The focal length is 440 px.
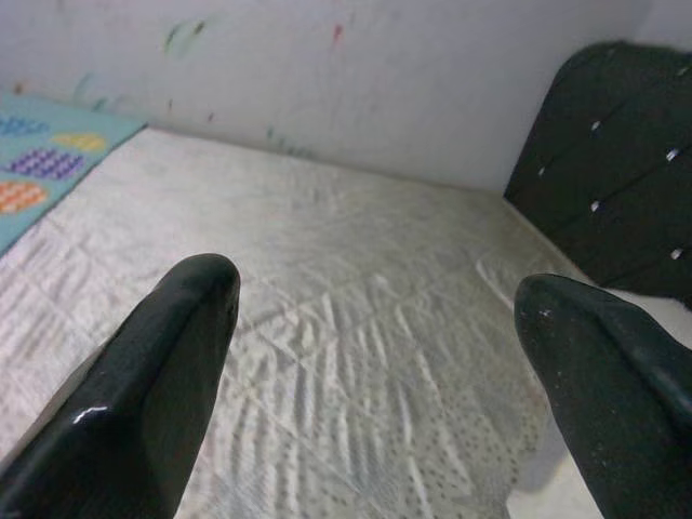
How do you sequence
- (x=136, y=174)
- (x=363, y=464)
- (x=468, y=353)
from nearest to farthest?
(x=363, y=464) → (x=468, y=353) → (x=136, y=174)

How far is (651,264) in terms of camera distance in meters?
0.94

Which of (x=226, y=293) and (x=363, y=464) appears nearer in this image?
(x=226, y=293)

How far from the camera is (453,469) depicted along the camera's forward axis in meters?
0.52

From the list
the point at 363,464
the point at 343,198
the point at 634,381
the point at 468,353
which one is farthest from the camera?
the point at 343,198

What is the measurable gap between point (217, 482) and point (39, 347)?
282 millimetres

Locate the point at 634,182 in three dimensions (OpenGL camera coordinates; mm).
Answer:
(651, 184, -1003)

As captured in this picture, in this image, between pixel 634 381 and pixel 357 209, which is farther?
pixel 357 209

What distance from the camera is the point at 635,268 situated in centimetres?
97.4

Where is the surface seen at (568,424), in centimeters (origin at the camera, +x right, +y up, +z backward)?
(4.1, -3.1, -8.3)

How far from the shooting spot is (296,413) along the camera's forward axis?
53.5 cm

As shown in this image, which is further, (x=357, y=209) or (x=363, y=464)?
(x=357, y=209)

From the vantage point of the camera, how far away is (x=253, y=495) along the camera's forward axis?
437 mm

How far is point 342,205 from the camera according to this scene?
3.630ft

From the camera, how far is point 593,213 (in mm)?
1103

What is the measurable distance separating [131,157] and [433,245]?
74.8 cm

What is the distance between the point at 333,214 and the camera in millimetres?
1049

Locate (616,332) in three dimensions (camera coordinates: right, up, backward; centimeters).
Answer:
(4.3, -1.1, -7.1)

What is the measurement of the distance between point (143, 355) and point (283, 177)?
1143 millimetres

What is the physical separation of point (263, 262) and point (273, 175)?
43.7 cm

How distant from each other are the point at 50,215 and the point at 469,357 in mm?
758

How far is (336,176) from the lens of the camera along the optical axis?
128.1 cm

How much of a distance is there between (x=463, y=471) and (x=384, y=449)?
0.10 meters
